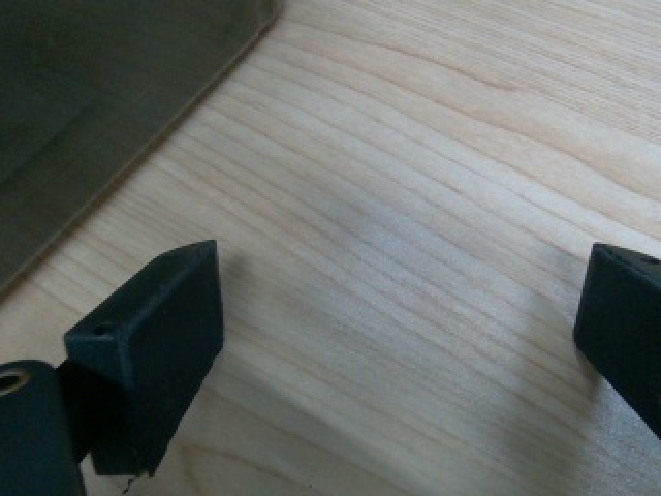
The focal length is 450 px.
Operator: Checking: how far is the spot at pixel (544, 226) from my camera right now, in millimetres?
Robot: Approximately 111 mm
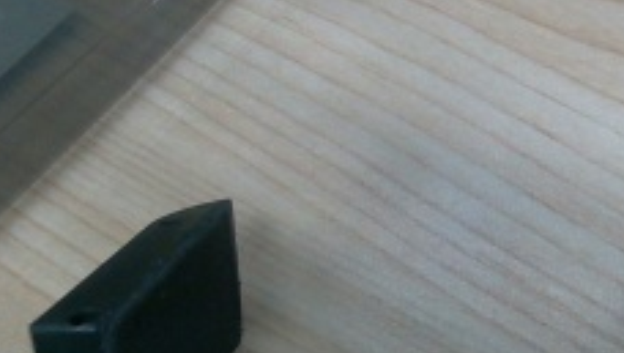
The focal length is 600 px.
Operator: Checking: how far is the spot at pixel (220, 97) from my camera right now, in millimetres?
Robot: Approximately 130 mm
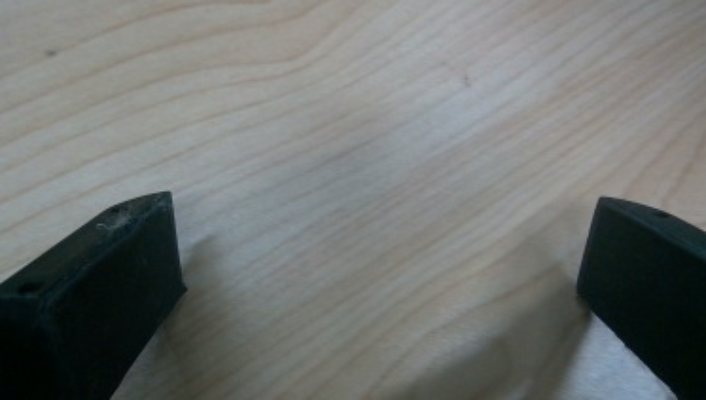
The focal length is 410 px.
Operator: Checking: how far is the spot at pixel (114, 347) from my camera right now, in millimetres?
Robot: Approximately 64 mm
